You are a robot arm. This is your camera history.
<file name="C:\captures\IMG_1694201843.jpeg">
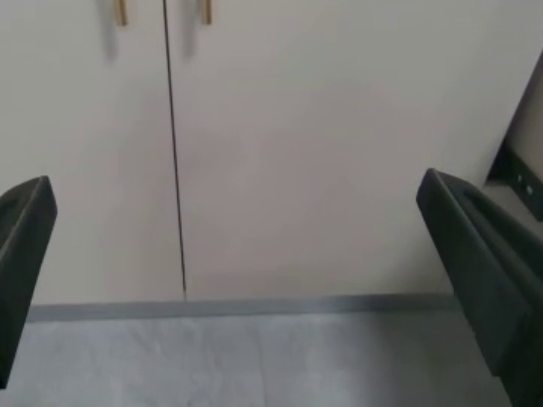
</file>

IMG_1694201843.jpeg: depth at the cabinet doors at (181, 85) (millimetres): 548
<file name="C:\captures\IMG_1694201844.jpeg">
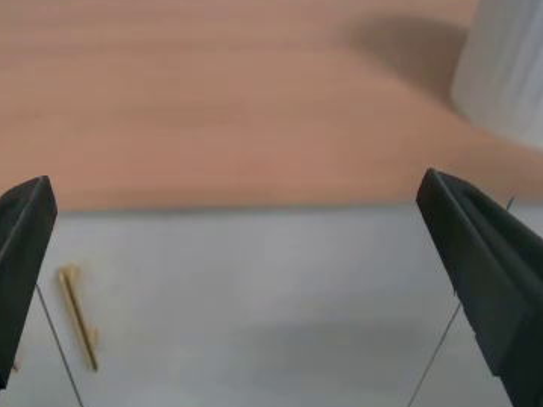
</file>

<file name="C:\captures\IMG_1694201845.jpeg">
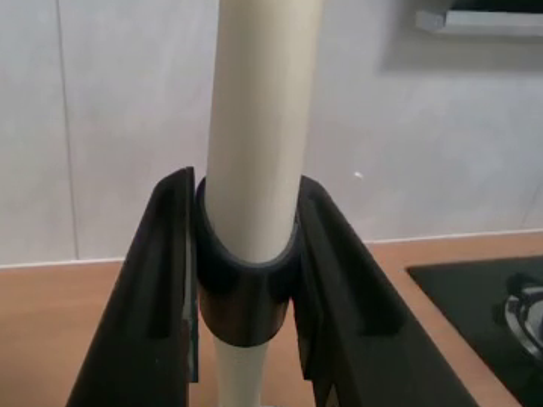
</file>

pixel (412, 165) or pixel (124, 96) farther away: pixel (412, 165)
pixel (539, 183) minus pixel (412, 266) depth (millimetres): 134
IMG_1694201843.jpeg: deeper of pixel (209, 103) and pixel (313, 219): pixel (313, 219)
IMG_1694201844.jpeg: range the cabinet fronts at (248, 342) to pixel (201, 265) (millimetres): 138
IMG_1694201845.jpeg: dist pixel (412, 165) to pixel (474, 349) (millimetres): 327
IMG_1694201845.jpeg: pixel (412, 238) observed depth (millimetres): 939
